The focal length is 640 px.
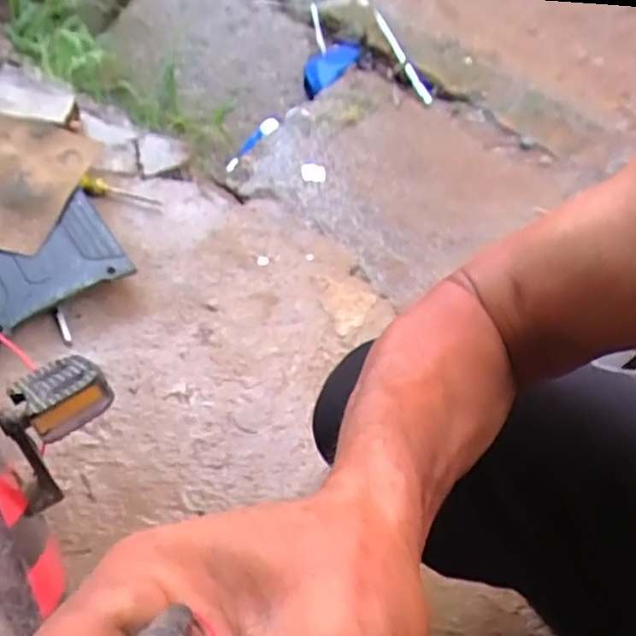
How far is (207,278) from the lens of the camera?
961 mm

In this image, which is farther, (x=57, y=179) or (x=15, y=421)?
(x=57, y=179)

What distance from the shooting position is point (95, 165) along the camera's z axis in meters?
1.05

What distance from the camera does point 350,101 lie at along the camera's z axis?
146.4 cm

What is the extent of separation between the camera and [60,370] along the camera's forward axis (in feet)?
1.57

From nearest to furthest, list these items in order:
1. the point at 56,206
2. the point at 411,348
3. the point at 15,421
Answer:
the point at 411,348 → the point at 15,421 → the point at 56,206

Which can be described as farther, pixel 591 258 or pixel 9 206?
pixel 9 206

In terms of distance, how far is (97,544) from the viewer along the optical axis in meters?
0.73

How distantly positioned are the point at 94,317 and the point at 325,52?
886 mm

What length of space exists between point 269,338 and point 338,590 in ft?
2.44

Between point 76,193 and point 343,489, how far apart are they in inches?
36.39

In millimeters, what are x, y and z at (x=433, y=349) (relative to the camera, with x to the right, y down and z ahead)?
(61, 17, 340)

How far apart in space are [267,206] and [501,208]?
1.864ft

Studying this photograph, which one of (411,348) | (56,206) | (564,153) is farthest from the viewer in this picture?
(564,153)

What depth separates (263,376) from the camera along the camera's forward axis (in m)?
0.87

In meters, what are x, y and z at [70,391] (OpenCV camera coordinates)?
(-0.167, 0.050, 0.435)

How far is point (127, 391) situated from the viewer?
0.84 m

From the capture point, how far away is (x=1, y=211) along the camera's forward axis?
36.96 inches

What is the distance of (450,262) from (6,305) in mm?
844

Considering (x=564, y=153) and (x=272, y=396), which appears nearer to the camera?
(x=272, y=396)

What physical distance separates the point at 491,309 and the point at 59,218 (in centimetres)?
80.8

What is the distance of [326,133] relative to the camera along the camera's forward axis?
1.38 m

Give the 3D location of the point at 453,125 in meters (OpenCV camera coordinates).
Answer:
(0.302, -0.430, 1.434)
